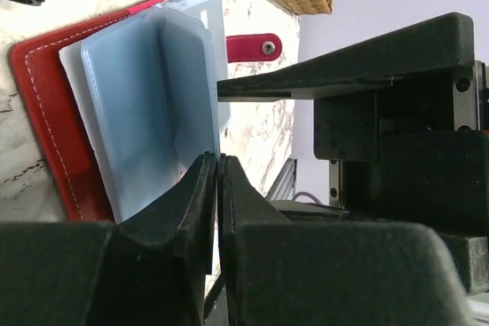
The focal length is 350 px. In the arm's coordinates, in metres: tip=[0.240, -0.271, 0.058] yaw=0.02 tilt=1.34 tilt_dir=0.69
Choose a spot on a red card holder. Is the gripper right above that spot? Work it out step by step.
Red card holder: at (40, 76)
Spot straight below the gripper: (157, 156)
Gap right in the image ≈ -0.046 m
Gap up in the image ≈ 0.041 m
Image right, in the arm's axes = (cos(yaw), sin(yaw)) = (cos(0.02), sin(0.02)) = (1.000, 0.020)
Image up, in the arm's axes = (-sin(yaw), cos(yaw)) = (-0.020, 1.000)
Move = gap right × image right + gap up × image up = -0.046 × (1.000, 0.020) + 0.041 × (-0.020, 1.000) = (-0.047, 0.040) m
New position = tip + move = (0.240, -0.271) + (-0.047, 0.040) = (0.193, -0.231) m
Length of the move = √((-0.047)² + 0.040²) = 0.062 m
Lined up (within 0.02 m)? 0.062 ≥ 0.02, so no
